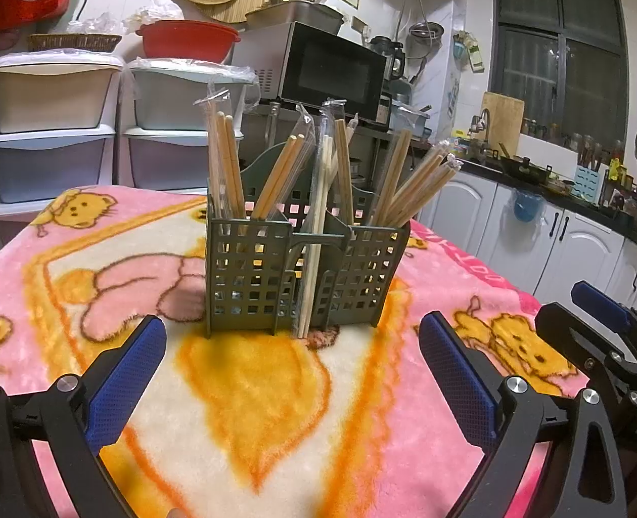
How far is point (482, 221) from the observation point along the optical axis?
1549mm

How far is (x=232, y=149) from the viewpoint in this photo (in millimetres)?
182

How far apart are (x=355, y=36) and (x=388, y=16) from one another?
0.38 m

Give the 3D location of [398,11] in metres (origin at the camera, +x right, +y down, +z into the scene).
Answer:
(0.568, -1.570, 1.499)

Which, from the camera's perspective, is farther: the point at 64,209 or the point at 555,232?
the point at 555,232

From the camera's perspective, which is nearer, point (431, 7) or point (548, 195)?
point (548, 195)

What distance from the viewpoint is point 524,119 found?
5.531 feet

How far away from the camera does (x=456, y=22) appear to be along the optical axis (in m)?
1.58

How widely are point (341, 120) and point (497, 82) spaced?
7.742ft

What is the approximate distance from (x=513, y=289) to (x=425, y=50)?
1899mm

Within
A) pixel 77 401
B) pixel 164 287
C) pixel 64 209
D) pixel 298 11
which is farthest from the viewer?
pixel 298 11

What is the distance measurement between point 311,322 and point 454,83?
7.398ft

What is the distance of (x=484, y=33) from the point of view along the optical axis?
5.310 ft

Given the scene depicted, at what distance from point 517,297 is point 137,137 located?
2.687 feet

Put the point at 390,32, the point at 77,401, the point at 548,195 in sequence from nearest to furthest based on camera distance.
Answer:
the point at 77,401, the point at 548,195, the point at 390,32

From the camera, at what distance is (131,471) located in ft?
0.40

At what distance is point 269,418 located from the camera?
7.45 inches

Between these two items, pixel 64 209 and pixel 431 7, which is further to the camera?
pixel 431 7

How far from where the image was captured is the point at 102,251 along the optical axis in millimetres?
327

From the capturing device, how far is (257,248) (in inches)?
9.30

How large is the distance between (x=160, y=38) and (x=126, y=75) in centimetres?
14.4

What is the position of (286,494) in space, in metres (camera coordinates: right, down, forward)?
(-0.014, 0.135, 0.140)

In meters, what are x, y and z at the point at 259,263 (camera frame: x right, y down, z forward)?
(-0.047, 0.004, 0.245)
